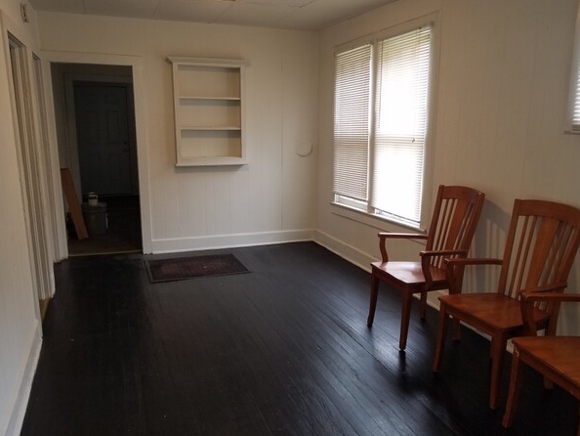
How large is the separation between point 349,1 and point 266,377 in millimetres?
3215

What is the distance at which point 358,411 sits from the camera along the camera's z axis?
2320 millimetres

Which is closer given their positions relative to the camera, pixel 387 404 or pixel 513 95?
pixel 387 404

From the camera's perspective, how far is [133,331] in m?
3.23

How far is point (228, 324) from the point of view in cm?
337

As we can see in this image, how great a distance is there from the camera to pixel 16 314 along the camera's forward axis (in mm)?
2435

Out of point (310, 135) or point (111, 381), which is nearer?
point (111, 381)

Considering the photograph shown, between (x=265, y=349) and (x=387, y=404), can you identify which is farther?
(x=265, y=349)

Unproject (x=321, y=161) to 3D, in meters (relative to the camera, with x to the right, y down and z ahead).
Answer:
(0.38, -0.67, 5.66)

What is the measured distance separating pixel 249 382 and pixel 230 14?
3.58m

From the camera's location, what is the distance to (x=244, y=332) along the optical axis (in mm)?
3221

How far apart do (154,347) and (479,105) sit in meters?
2.64

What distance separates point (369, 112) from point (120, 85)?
583cm

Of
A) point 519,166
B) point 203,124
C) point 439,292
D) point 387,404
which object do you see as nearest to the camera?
point 387,404

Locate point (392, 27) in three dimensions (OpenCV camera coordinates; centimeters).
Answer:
(87, -161, 406)

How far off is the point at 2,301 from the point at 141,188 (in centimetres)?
306

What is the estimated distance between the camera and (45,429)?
2.17 meters

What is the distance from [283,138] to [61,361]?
3529 millimetres

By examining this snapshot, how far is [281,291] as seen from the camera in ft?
13.3

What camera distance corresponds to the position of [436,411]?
2318mm

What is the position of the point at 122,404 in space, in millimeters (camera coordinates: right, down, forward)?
(-838, 932, 2380)

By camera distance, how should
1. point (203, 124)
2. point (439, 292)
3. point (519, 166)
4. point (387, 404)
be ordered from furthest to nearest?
point (203, 124) > point (439, 292) > point (519, 166) > point (387, 404)

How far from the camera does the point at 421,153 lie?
3820 millimetres
